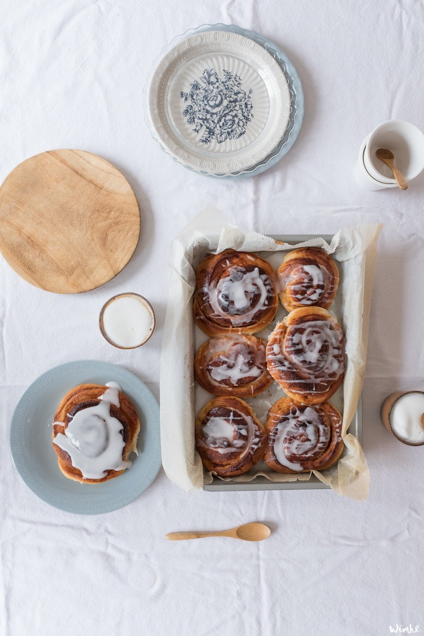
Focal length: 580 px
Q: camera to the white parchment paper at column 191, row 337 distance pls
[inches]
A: Around 29 in.
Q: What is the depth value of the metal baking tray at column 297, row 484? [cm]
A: Close to 72 cm.
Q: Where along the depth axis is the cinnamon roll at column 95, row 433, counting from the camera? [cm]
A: 74 cm or so.
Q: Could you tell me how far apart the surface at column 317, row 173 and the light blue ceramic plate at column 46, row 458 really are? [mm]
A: The distance is about 524 mm.
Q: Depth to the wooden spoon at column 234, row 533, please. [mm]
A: About 780 mm.
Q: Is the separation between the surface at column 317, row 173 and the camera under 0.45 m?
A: no
